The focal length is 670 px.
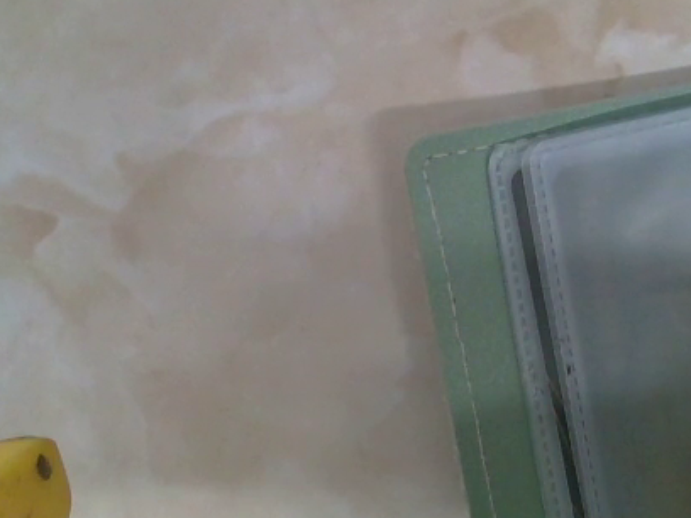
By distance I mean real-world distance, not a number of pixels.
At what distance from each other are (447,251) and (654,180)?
0.106ft

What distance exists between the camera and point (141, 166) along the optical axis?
0.398 feet

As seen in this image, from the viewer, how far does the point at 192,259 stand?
120mm

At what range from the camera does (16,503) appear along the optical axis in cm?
8.7

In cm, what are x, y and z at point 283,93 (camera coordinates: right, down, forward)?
(-1.0, -2.8, 11.4)

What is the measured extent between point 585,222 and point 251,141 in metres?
0.057

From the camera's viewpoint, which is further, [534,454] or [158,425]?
[158,425]

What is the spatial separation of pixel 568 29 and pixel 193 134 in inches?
2.57

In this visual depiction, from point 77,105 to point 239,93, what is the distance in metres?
0.032

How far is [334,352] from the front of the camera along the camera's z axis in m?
0.114

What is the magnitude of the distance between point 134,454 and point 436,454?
0.055 m

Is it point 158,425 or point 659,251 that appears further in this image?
point 158,425

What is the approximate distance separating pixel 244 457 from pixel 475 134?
6.8 centimetres

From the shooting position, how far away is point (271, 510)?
0.388 ft

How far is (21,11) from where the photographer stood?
0.126 meters

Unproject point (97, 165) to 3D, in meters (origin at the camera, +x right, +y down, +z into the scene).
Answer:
(-0.045, -0.017, 0.124)

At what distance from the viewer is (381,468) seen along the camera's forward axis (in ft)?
0.369

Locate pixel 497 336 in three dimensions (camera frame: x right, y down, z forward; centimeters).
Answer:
(2.3, 1.2, 10.2)

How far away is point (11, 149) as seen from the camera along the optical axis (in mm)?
129

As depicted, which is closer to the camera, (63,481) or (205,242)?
(63,481)

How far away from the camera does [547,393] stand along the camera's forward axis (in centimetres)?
10.0
